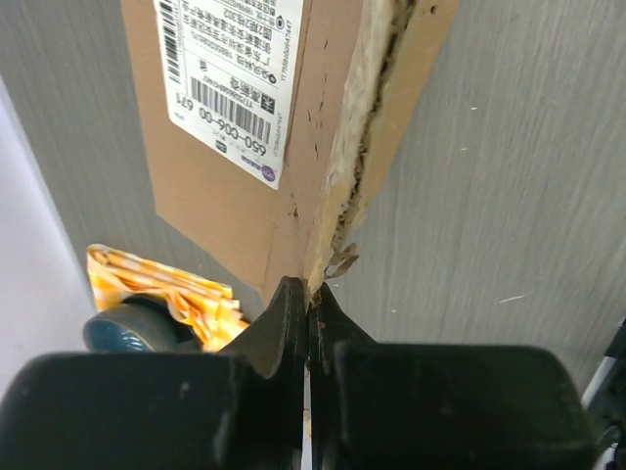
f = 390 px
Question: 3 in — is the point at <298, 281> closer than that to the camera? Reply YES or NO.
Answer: NO

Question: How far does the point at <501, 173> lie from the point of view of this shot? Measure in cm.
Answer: 33.4 cm

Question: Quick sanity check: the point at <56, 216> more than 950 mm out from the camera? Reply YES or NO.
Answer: NO

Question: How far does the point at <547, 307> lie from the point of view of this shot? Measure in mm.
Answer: 387 mm

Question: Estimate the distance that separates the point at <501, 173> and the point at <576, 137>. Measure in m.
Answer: 0.060 m

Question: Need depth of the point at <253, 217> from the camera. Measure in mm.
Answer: 182 mm

